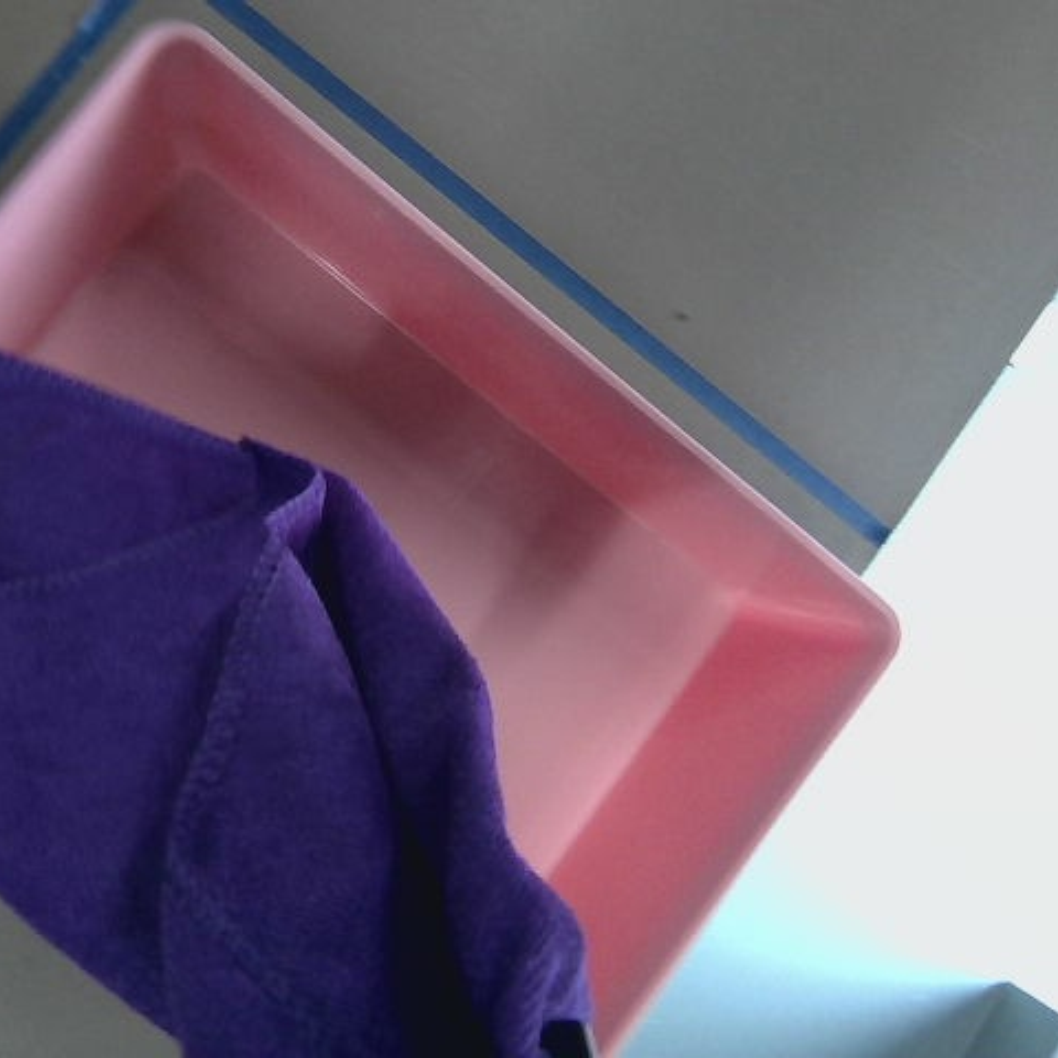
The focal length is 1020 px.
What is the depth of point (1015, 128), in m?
0.469
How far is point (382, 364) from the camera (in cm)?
41.6
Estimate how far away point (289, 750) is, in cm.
18.9
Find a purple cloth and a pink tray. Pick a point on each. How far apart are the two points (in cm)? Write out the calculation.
Purple cloth: pixel (184, 814), depth ≈ 18.5 cm
Pink tray: pixel (195, 252), depth ≈ 40.1 cm
Difference in the image plane ≈ 16.8 cm
Depth difference = 40.1 - 18.5 = 21.6 cm
Distance = √(difference in the image plane² + depth difference²) = √(16.8² + 21.6²) = 27.4 cm
